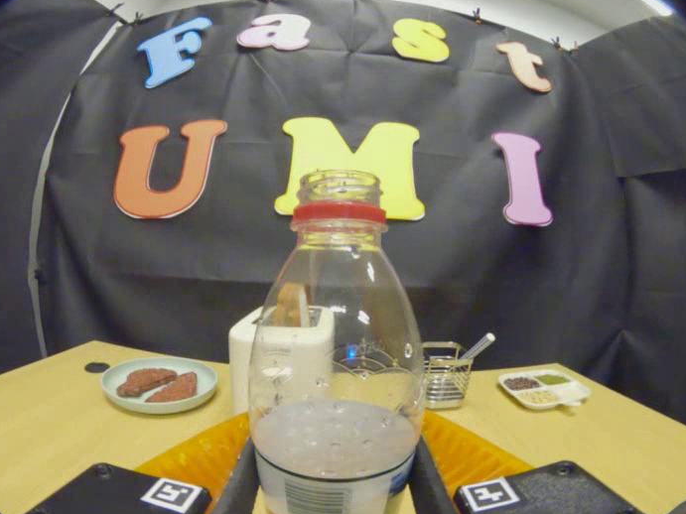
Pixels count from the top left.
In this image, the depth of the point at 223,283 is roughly 69cm.
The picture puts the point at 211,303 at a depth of 69cm.
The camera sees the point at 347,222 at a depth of 10cm.
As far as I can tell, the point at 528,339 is 72cm from the camera.
